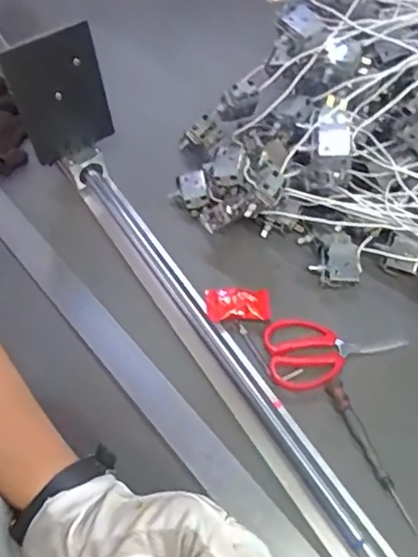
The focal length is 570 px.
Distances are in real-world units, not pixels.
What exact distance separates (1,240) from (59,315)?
0.140 meters

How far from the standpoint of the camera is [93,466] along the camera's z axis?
0.360 metres

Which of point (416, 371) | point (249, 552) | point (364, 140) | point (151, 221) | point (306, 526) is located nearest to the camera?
point (249, 552)

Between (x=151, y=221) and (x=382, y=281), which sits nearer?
(x=382, y=281)

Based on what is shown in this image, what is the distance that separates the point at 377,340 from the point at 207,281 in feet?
0.633

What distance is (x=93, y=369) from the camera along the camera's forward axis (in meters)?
0.570

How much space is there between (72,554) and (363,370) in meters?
0.340

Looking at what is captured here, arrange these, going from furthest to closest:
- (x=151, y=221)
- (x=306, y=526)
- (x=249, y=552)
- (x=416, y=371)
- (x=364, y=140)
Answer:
(x=151, y=221) → (x=364, y=140) → (x=416, y=371) → (x=306, y=526) → (x=249, y=552)

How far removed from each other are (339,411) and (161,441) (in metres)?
0.168

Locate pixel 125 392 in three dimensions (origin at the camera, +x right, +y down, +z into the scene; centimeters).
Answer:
(-8.2, 11.1, 55.4)

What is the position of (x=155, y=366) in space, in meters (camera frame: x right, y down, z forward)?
(-0.054, 0.089, 0.569)

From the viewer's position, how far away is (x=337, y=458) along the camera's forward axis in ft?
1.652

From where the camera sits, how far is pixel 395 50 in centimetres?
61.6

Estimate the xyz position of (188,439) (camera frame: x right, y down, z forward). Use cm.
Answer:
(-1.9, 15.0, 52.6)

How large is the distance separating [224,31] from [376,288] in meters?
0.567

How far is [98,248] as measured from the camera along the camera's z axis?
66.4 cm

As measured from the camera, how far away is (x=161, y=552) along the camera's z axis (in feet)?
0.988

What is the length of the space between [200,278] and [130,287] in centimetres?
7.9

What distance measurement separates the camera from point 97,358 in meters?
0.577

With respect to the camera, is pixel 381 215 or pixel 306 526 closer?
pixel 306 526

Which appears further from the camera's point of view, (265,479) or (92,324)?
(92,324)

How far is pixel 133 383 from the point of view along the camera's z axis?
55.8 cm

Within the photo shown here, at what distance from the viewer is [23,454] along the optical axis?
0.353 meters
